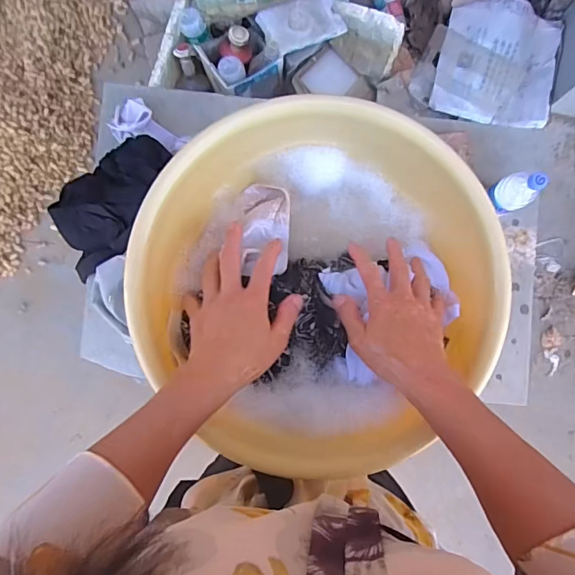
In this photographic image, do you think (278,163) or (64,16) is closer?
(278,163)

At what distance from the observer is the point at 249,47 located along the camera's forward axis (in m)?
1.156

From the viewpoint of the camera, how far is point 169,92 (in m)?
0.988

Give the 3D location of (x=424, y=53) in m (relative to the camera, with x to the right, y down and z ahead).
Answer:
(0.414, -0.705, 1.366)

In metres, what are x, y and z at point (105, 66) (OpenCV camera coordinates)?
(-0.539, -0.660, 1.421)

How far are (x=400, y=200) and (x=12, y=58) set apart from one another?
4.513 feet

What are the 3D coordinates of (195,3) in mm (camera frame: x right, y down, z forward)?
(-215, -674, 1114)

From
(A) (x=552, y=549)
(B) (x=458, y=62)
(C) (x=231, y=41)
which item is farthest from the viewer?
(B) (x=458, y=62)

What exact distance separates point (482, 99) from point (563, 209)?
42.7cm

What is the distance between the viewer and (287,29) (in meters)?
1.089

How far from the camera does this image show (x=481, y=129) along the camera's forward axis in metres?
1.017

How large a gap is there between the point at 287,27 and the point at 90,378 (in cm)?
108.8

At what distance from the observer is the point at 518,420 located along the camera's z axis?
137.6 centimetres

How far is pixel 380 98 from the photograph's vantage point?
1106 millimetres

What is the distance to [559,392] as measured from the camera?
4.530 ft

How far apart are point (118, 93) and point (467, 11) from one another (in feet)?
3.370

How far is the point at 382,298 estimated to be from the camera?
450 millimetres

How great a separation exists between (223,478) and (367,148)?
1.366ft

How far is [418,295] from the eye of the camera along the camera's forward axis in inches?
18.61

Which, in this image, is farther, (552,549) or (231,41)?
(231,41)

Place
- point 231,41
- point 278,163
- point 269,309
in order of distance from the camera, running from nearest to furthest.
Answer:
point 269,309 → point 278,163 → point 231,41

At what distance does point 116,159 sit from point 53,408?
2.706ft

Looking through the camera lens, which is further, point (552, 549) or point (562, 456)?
point (562, 456)
